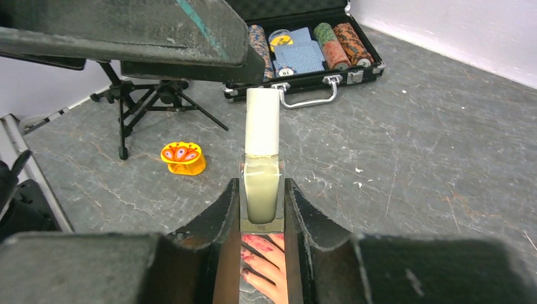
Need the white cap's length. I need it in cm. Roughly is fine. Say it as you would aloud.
three centimetres

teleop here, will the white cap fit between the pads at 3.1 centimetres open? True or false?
true

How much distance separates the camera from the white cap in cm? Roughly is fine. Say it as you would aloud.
twelve centimetres

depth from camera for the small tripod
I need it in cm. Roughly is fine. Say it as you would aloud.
forty-five centimetres

